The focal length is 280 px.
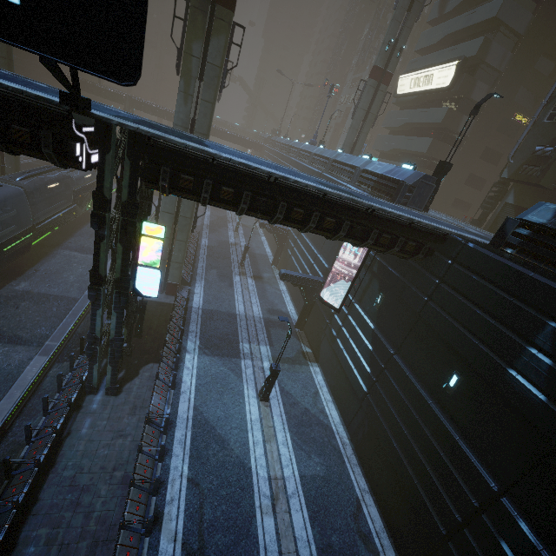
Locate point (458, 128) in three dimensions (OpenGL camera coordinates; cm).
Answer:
(1927, 1602, -2972)

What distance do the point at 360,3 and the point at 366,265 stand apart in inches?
2944

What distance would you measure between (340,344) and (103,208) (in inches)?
580

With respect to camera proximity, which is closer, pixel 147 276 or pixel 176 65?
pixel 147 276

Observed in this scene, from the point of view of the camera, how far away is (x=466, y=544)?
9.02m

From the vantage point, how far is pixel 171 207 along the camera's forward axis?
1880 cm

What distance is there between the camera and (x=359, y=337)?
1628 cm

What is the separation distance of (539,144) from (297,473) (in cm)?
2621

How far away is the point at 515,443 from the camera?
27.8 ft

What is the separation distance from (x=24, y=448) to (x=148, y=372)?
17.9ft

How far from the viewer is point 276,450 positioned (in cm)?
1365

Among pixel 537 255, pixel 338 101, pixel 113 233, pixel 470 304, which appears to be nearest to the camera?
pixel 537 255

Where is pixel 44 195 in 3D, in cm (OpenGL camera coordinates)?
(-1927, 678, -2297)

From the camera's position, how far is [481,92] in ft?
93.2

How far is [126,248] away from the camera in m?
10.2

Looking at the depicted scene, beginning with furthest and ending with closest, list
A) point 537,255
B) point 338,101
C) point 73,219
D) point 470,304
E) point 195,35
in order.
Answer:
point 338,101, point 73,219, point 195,35, point 470,304, point 537,255

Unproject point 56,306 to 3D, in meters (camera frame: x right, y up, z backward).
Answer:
(-14.90, -1.90, -18.73)

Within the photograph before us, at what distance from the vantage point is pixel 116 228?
12.2 m

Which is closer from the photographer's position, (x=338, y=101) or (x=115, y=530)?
(x=115, y=530)

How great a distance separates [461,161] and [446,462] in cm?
3293

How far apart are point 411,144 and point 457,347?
1188 inches

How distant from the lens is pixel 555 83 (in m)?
18.7

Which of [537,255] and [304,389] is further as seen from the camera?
[304,389]
